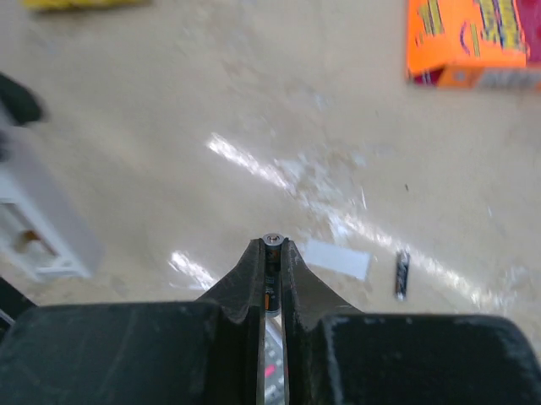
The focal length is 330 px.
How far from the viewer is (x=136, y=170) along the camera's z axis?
36.4 centimetres

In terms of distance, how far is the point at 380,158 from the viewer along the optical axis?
12.80 inches

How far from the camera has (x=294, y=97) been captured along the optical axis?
0.35 metres

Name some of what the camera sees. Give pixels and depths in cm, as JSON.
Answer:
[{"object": "table", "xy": [169, 101], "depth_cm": 36.9}, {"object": "loose white cover", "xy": [336, 258], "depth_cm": 31.9}]

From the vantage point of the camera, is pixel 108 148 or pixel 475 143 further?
pixel 108 148

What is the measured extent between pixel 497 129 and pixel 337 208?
0.17m

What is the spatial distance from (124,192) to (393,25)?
0.34 meters

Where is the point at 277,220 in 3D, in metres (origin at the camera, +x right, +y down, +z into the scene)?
(0.000, 0.013, 0.333)

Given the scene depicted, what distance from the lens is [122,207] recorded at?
36.1 centimetres

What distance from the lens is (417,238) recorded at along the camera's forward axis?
31.0cm

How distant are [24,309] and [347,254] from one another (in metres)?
0.36

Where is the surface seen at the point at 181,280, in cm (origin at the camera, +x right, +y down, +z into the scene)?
(-9.8, 7.5, 34.0)

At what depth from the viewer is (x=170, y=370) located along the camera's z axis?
0.03 m

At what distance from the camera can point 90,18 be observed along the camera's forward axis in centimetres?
40.1

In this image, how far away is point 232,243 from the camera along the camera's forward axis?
33.7 centimetres

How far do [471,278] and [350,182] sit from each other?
0.14 meters

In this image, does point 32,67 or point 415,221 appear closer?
point 415,221

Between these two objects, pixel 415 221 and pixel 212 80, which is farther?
pixel 212 80
